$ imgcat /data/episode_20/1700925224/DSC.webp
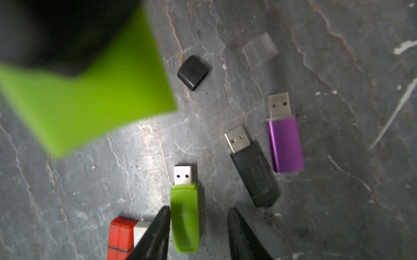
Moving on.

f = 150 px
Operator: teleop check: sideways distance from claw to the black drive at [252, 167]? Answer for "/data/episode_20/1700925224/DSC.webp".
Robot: 31 millimeters to the right.
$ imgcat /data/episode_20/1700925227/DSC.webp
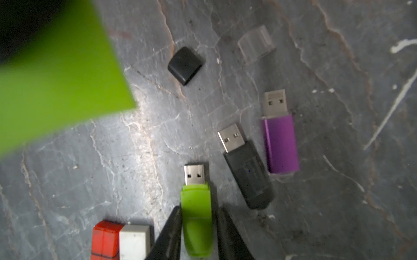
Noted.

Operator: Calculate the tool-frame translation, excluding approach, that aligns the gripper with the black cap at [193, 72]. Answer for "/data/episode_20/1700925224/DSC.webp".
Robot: 5 millimeters to the left, 77 millimeters up.
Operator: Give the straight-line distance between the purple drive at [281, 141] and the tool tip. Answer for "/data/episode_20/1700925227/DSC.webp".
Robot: ~65 millimeters.
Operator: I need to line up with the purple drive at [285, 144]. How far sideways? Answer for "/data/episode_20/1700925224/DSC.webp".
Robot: 51 millimeters to the right.
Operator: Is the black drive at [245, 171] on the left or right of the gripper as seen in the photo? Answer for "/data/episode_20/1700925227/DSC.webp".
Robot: Right.
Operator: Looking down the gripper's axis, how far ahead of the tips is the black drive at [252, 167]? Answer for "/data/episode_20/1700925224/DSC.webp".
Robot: ~9 millimeters.
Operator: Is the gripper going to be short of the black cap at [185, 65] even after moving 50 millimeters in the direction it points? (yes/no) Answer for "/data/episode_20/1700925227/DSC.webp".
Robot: No.
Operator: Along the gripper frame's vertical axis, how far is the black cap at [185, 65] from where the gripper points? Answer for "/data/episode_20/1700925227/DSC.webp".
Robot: 81 millimeters up.
